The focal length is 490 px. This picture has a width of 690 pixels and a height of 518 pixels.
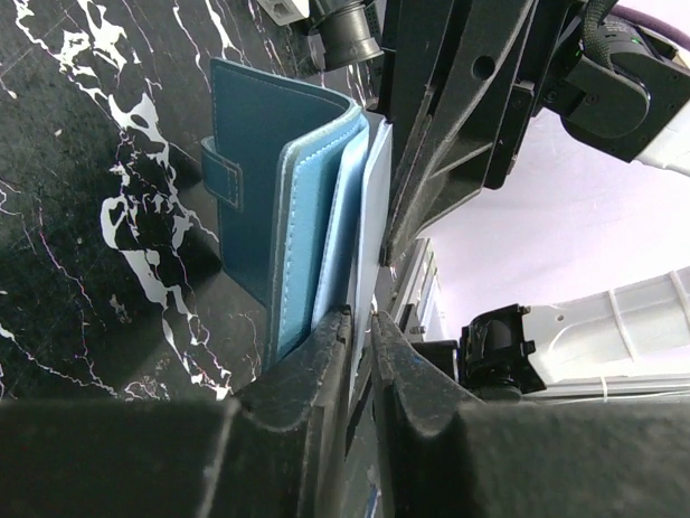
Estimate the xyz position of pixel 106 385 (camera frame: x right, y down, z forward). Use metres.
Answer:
(-0.087, 0.046, 0.179)

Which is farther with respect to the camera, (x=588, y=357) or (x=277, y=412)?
(x=588, y=357)

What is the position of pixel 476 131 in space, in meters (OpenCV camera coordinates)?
(0.058, -0.056, 0.210)

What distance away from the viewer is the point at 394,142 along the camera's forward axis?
18.3cm

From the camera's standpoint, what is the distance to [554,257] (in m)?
0.734

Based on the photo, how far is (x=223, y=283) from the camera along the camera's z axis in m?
0.254

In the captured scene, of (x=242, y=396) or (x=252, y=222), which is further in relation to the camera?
(x=252, y=222)

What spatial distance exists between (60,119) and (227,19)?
154 mm

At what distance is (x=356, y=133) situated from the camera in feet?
0.383

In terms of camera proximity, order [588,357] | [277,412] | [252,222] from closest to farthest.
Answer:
[277,412] < [252,222] < [588,357]

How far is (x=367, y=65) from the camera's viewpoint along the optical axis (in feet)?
1.911

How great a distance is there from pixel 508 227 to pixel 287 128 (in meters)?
0.630

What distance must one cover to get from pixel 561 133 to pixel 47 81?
63.4 cm

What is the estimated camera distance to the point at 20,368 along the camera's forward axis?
151mm

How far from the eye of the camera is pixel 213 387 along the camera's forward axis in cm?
23.5

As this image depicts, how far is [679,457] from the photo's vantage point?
30mm

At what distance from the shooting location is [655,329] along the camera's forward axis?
0.402m

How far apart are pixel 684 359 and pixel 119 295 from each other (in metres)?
0.839

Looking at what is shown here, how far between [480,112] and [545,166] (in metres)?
0.530

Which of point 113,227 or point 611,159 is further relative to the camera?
point 611,159

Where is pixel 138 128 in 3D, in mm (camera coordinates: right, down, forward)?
(-89, -57, 212)

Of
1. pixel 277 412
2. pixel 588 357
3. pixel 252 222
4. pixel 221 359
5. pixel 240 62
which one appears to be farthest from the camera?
pixel 588 357

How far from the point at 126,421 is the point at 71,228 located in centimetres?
16.5
